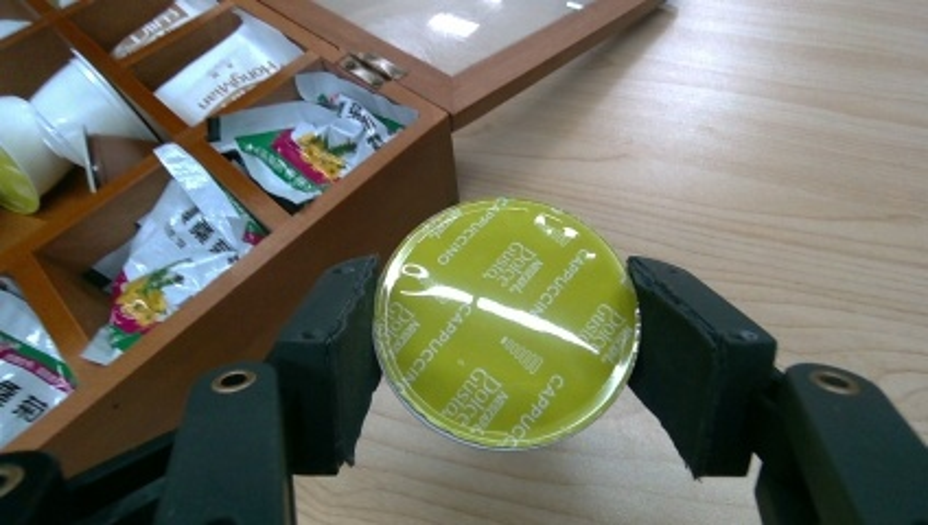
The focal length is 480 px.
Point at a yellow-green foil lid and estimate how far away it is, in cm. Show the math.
Position in the image: (506, 305)
Opposite edges: (375, 323), (638, 323)
Size in the image = 638 − 375 = 263 px
Actual size ≈ 4.7 cm
Depth = focal length × actual size ÷ size in the image = 480 × 4.7 ÷ 263 = 8.6 cm
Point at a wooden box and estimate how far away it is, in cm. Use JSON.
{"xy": [123, 405], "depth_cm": 12.9}
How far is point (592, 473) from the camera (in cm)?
15.1
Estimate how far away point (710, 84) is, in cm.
23.6
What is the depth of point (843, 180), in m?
0.20
